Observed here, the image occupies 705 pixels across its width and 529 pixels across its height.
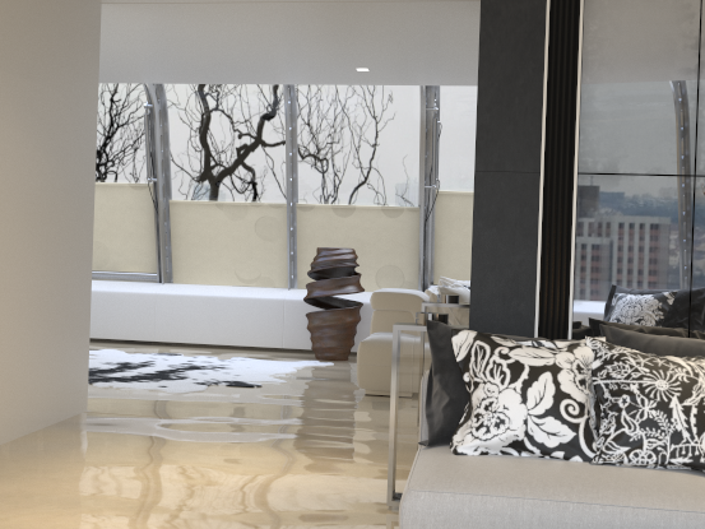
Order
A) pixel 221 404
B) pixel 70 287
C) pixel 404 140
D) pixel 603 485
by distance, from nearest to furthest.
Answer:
pixel 603 485
pixel 70 287
pixel 221 404
pixel 404 140

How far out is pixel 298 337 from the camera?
13.0 m

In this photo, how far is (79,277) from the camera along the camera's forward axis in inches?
302

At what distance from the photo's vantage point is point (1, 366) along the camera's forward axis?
646 cm

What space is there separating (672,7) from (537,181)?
3.14 feet

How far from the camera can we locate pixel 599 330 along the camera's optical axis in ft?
16.9

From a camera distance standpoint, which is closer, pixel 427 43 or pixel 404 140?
pixel 427 43

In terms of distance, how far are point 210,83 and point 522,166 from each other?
707cm

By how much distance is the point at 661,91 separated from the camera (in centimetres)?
510

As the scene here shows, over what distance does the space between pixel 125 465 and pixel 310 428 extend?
1823 millimetres

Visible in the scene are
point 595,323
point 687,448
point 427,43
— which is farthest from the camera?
point 427,43

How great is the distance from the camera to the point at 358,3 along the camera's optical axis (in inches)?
304

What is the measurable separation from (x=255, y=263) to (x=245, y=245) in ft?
0.82

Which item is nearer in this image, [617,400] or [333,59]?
[617,400]

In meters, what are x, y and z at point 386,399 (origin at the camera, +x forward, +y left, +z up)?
(9.31, -0.28, -1.10)

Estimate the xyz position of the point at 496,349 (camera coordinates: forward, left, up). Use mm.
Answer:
(4496, -560, -334)

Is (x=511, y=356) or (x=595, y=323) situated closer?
(x=511, y=356)

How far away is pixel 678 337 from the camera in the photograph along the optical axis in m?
5.10

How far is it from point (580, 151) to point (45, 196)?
3.49 meters

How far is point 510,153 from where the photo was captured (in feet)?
17.0

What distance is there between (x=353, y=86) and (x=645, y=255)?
787cm

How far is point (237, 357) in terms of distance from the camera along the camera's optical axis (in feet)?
39.8

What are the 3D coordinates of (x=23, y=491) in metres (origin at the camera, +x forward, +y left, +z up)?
(5.32, 1.57, -1.09)
